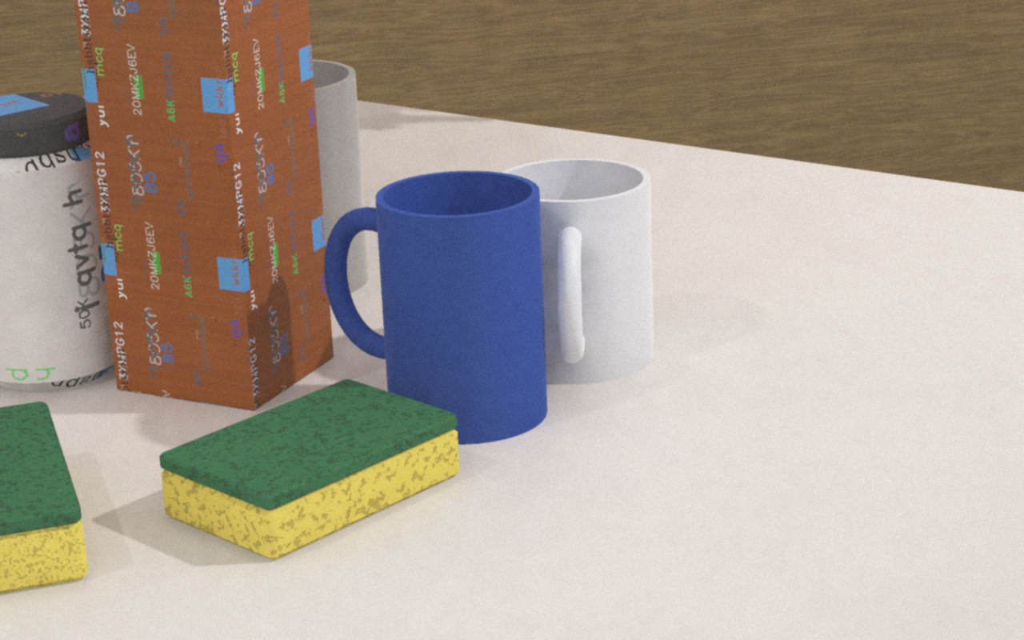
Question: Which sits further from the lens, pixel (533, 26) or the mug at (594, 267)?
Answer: It's pixel (533, 26).

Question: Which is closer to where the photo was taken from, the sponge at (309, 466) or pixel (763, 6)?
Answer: The sponge at (309, 466), by the look of it.

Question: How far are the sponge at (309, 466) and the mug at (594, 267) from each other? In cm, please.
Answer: Estimated: 18.2 cm.

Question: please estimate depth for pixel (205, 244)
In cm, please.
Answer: About 88.5 cm.

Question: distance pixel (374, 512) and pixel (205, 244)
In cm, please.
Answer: It comes to 15.7 cm.

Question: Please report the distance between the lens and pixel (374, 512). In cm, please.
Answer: Estimated at 79.8 cm.

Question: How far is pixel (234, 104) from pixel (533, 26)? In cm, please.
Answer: Looks like 275.0 cm.

